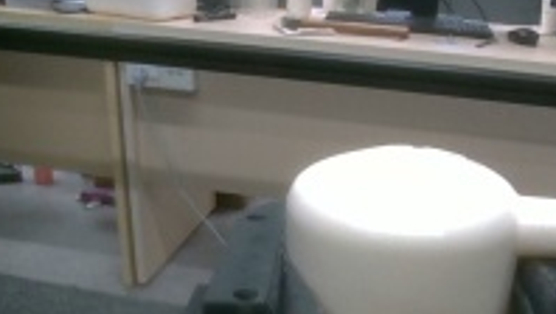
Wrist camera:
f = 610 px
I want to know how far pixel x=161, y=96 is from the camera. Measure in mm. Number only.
1529

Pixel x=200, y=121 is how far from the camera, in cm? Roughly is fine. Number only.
151

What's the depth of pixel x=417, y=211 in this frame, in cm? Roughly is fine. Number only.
8

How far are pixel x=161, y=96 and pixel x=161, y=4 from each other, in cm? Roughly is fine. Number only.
22

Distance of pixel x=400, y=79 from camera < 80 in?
Yep

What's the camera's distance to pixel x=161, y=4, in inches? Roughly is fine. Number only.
58

